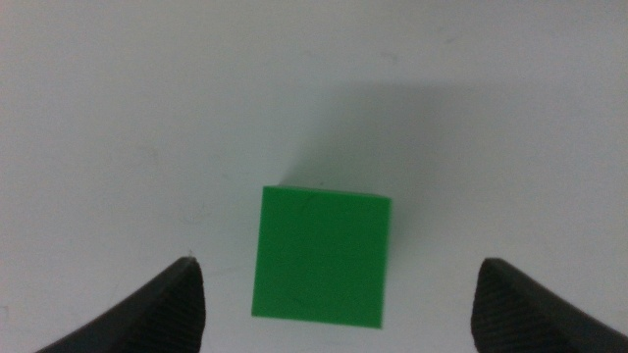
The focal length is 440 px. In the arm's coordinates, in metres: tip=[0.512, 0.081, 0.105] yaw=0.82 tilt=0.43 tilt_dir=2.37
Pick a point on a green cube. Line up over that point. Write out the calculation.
Green cube: pixel (321, 256)
Going straight down, the gripper lands at: (328, 275)
Error right in the image ≈ -0.003 m
Error up in the image ≈ 0.007 m
Image right, in the arm's axes = (cos(yaw), sin(yaw)) = (cos(0.82), sin(0.82)) = (0.682, 0.731)
Image up, in the arm's axes = (-sin(yaw), cos(yaw)) = (-0.731, 0.682)
Move = error right × image right + error up × image up = -0.003 × (0.682, 0.731) + 0.007 × (-0.731, 0.682) = (-0.007, 0.003) m
Target = tip + move = (0.512, 0.081) + (-0.007, 0.003) = (0.505, 0.084) m
Distance to move = √((-0.007)² + 0.003²) = 0.008 m
Lined up already (within 0.02 m)? 0.008 < 0.02, so yes
